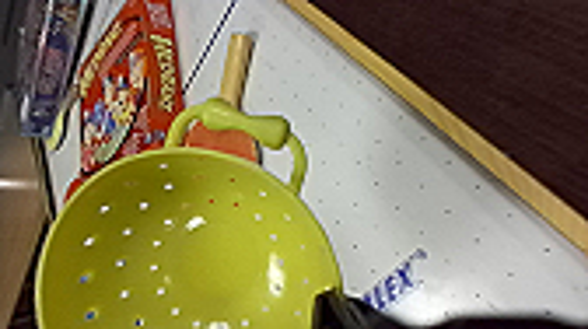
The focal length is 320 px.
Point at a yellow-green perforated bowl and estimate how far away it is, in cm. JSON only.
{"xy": [187, 246], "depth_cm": 16.4}
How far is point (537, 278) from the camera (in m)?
0.191
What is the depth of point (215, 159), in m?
0.137
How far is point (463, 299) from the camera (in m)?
0.214
